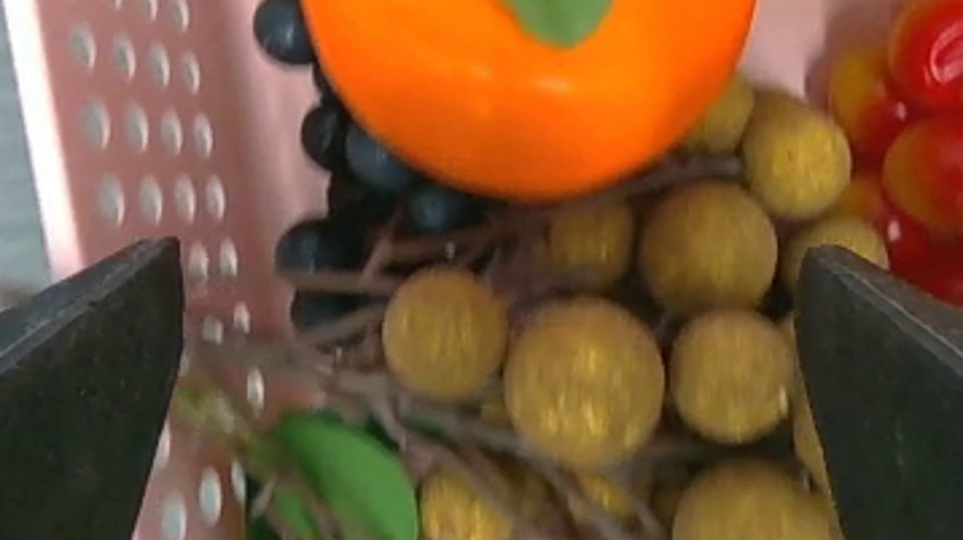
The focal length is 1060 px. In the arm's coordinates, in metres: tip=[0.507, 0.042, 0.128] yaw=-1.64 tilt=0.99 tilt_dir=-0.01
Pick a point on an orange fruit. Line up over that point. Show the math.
Orange fruit: pixel (528, 60)
Spot straight below the gripper: (512, 265)
Error right in the picture ≈ 0.006 m
Error up in the picture ≈ 0.030 m
Picture right, in the arm's axes = (cos(yaw), sin(yaw)) = (cos(-1.64), sin(-1.64)) = (-0.069, -0.998)
Picture up, in the arm's axes = (-sin(yaw), cos(yaw)) = (0.998, -0.069)
Move = error right × picture right + error up × picture up = 0.006 × (-0.069, -0.998) + 0.030 × (0.998, -0.069) = (0.030, -0.008) m
New position = tip + move = (0.507, 0.042) + (0.030, -0.008) = (0.537, 0.034) m
Length of the move = √(0.030² + (-0.008)²) = 0.031 m
Lined up to begin with (within 0.02 m)? 0.031 ≥ 0.02, so no
